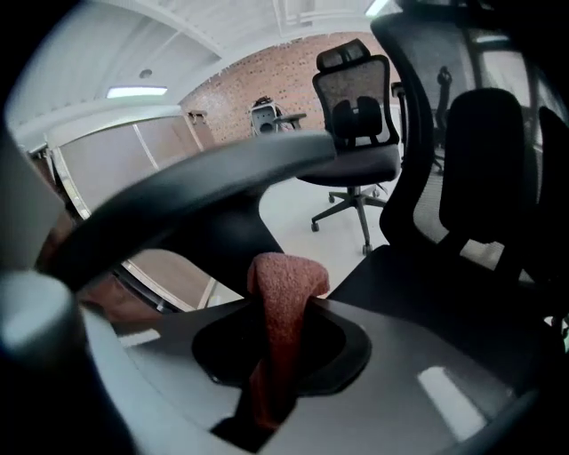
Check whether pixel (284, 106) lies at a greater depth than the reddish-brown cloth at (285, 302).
Yes
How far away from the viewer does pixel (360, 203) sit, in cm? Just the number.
78.2
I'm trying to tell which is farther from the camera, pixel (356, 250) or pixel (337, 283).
pixel (356, 250)
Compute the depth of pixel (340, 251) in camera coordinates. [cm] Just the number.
75.7
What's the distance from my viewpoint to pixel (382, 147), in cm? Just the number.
60.2
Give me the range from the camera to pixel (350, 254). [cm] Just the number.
71.8
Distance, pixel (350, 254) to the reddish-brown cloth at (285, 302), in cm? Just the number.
74.8
